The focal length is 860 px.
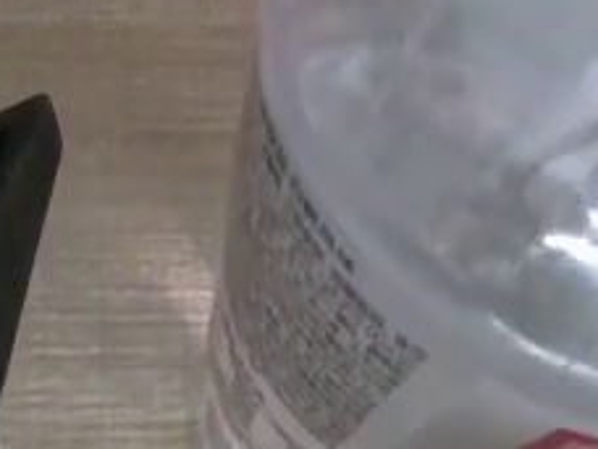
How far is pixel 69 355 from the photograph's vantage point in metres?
0.178

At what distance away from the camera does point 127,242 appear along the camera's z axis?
0.191 m

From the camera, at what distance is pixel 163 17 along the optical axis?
220 mm

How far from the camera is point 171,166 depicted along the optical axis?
7.90 inches

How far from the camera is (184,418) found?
177mm

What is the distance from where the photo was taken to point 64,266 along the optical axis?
0.187 meters

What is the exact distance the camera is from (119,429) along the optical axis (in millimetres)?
174

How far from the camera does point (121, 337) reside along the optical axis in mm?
182

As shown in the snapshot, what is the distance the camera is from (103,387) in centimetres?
17.7
